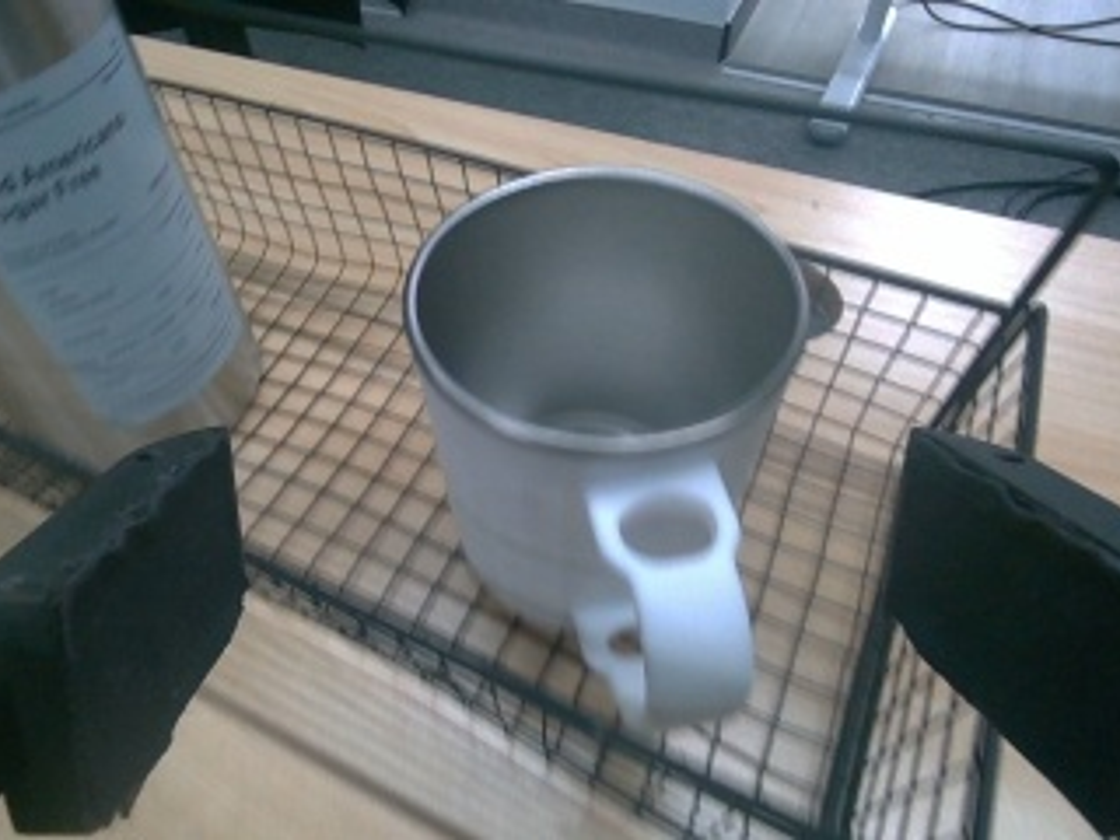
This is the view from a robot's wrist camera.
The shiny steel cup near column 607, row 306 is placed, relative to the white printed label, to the right in this shot.
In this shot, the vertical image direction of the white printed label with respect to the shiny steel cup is up.
